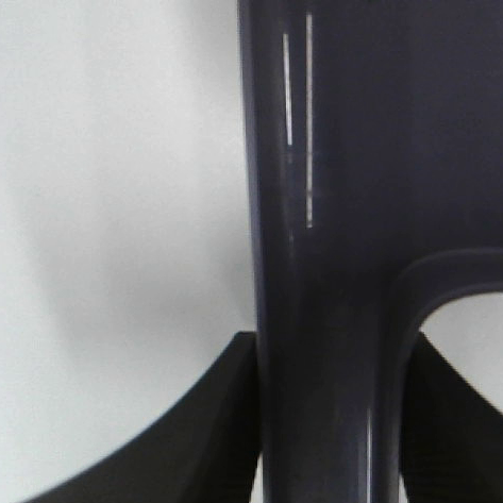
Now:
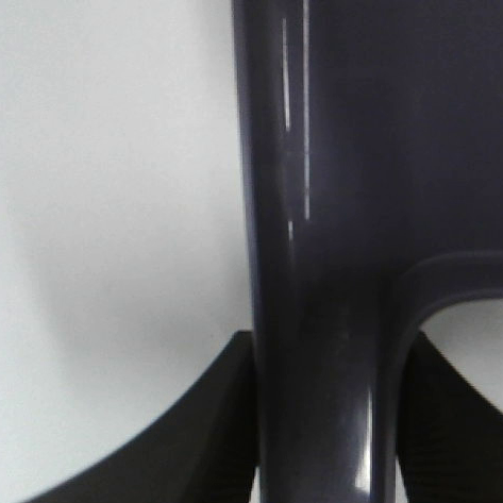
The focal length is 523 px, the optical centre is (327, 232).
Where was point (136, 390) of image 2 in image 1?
[132, 331]
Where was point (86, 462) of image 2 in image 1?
[79, 401]
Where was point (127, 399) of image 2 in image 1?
[122, 340]
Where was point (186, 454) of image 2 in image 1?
on the gripper
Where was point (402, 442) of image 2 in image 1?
on the gripper
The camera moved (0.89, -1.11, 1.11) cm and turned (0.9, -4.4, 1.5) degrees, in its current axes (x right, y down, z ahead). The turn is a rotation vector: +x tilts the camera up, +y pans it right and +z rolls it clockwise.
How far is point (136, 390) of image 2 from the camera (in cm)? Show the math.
Same point in image 1: (132, 331)
Lens distortion: small
Corrected for the turn = (132, 331) rotated by (-0.9, 4.4, -1.5) degrees = (179, 341)
Disparity in y = 341 - 390 = -49 px
Pixels from centre = 341 - 232 = 109 px
Depth = (focal length × move down - pixels from centre × move ahead) / disparity = (523 × (-1.11) - 109 × 1.11) / (-49) = (-580.53 - 120.99) / (-49) = -701.52 / (-49) = 14.3 cm
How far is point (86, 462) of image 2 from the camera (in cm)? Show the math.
Same point in image 1: (79, 401)
Lens distortion: small
Corrected for the turn = (79, 401) rotated by (-0.9, 4.4, -1.5) degrees = (130, 410)
Disparity in y = 410 - 462 = -52 px
Pixels from centre = 410 - 232 = 178 px
Depth = (focal length × move down - pixels from centre × move ahead) / disparity = (523 × (-1.11) - 178 × 1.11) / (-52) = (-580.53 - 197.58) / (-52) = -778.11 / (-52) = 15.0 cm
